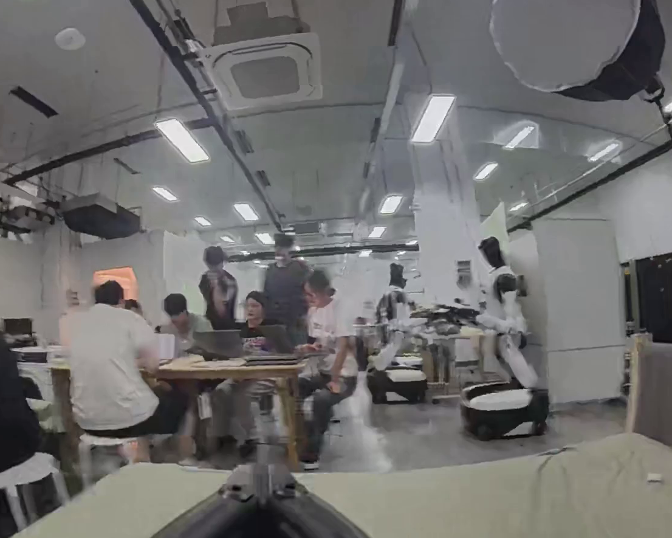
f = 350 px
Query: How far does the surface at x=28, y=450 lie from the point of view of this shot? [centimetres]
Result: 80.0 cm
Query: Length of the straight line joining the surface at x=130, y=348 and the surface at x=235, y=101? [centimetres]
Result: 285.2 cm
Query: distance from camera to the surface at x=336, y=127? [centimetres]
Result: 702.7 cm
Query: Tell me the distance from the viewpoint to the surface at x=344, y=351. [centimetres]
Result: 231.0 cm
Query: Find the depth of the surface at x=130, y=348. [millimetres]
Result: 1355 mm
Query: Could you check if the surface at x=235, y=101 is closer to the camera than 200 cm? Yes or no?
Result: no
